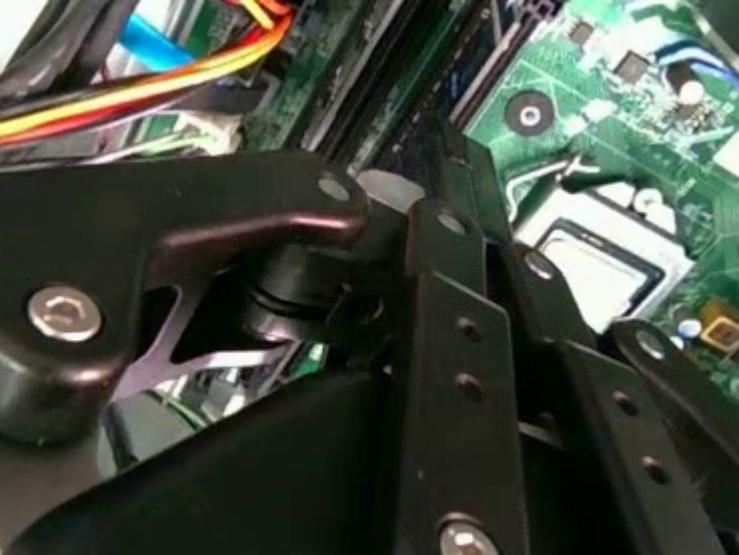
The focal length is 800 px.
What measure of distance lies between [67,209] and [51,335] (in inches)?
0.80

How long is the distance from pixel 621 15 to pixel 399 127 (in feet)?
0.185

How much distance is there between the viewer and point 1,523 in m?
0.067

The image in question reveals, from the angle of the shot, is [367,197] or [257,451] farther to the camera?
[367,197]

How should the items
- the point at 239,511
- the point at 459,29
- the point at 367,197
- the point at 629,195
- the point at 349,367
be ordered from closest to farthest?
the point at 239,511, the point at 349,367, the point at 367,197, the point at 459,29, the point at 629,195

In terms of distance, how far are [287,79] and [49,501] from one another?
0.447ft

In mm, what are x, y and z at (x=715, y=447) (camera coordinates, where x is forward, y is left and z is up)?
(108, -47, -23)

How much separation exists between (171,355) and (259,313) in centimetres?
1.4

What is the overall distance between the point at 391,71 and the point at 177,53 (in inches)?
2.01

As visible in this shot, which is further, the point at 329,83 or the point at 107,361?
the point at 329,83

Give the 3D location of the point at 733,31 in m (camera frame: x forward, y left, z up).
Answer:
(0.130, -0.062, 0.042)

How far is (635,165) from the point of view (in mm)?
196

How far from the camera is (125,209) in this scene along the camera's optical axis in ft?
0.302

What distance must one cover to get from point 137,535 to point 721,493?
0.078 metres

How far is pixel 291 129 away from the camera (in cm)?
19.5

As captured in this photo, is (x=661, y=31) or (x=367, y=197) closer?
(x=367, y=197)

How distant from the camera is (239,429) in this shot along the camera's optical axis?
0.254ft

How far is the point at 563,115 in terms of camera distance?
0.190 meters

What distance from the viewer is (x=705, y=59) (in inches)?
6.44

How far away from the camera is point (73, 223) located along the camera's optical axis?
8.6 centimetres

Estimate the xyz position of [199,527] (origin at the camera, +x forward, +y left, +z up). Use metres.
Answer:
(0.066, 0.014, -0.020)

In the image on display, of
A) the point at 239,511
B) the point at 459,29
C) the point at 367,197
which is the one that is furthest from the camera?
the point at 459,29

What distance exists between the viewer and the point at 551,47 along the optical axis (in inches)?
7.07
